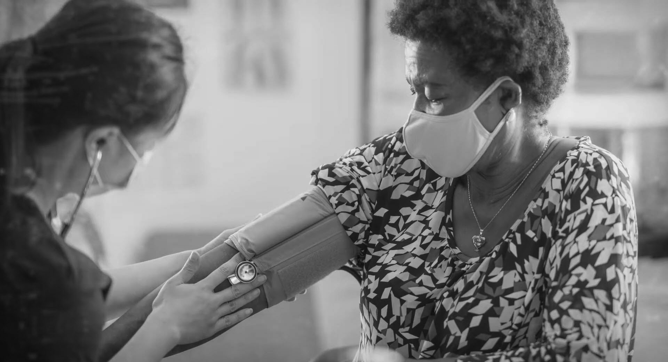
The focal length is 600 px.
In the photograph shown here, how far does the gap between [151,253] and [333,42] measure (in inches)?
65.2

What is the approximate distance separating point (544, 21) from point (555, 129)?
1.75m

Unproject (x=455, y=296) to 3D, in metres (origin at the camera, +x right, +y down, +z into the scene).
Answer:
(0.23, 0.22, 1.16)

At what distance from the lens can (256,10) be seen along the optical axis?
3010 millimetres

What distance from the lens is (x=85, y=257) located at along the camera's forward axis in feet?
3.29

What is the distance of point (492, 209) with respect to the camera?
1.26 meters

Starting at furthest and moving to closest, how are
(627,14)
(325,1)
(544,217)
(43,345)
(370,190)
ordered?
(325,1)
(627,14)
(370,190)
(544,217)
(43,345)

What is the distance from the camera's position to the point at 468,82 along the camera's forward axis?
3.80 feet

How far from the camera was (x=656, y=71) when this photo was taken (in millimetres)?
2600

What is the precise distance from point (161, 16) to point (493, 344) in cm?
83

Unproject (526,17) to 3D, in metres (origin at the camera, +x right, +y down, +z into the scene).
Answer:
(0.36, -0.31, 1.14)

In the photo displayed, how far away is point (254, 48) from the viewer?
9.78ft

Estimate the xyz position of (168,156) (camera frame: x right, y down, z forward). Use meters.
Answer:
(-0.65, -0.10, 2.37)

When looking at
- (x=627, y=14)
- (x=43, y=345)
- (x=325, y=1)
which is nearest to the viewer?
(x=43, y=345)

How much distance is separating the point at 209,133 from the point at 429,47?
5.85ft

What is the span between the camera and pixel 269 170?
2.94 m

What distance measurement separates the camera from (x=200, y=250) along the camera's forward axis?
1.34m

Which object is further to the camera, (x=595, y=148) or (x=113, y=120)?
(x=595, y=148)

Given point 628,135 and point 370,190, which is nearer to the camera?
point 370,190

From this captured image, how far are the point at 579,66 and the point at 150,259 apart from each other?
197 cm

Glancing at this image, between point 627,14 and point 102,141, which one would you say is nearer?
point 102,141

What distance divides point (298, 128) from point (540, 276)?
6.99 ft

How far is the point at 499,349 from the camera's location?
1.12 meters
